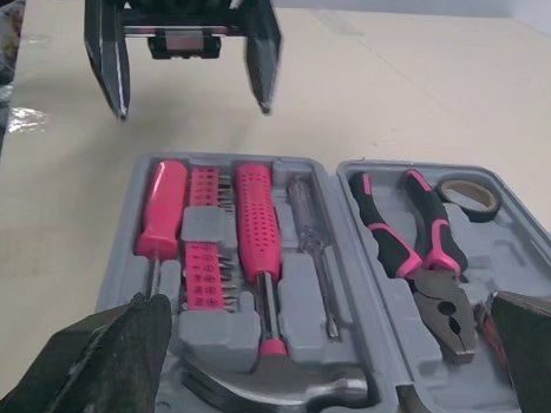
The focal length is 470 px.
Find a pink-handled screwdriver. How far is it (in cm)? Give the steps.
Location: (163, 211)
Opposite edges: (142, 224), (178, 231)
Span in the image = √((178 - 142)² + (231 - 224)²) = 37 px
Actual span ≈ 2.0 cm
Depth = focal length × actual span / span in the image = 470 × 2.0 / 37 = 25.4 cm
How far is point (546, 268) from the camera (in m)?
0.27
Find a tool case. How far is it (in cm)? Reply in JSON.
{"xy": [467, 400], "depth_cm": 19.9}
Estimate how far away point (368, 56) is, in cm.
58.0
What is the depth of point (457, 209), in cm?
30.5
